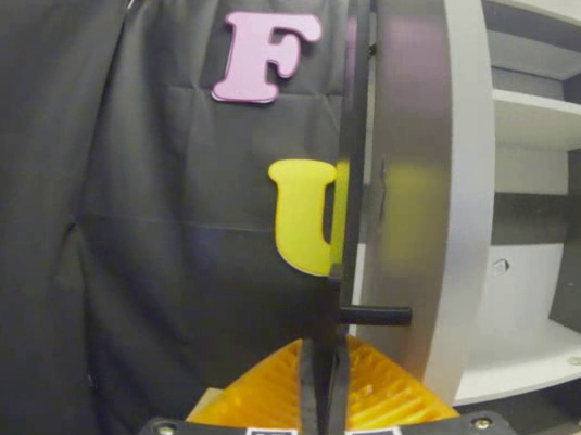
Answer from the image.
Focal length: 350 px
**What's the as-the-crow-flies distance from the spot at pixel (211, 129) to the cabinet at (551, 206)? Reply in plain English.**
They're about 389 millimetres apart.

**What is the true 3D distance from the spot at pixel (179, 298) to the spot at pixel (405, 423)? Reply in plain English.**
My estimate is 386 millimetres.

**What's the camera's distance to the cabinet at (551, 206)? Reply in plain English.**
Estimated at 277 millimetres.

